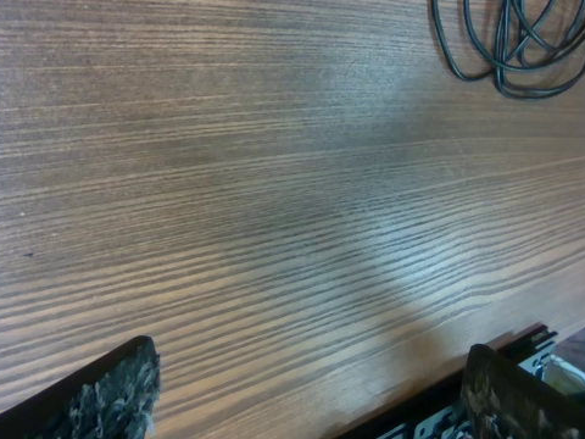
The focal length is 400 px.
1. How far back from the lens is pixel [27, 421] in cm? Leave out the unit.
5.9
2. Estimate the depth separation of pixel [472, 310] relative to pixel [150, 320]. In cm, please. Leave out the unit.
15.6
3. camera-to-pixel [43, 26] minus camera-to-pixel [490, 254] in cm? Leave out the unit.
-20.2
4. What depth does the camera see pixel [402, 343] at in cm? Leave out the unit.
34.6
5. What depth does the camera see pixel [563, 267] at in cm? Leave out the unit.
44.2
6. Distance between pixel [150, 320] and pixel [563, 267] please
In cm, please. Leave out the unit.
45.3
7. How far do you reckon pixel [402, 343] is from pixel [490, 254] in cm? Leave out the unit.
11.8
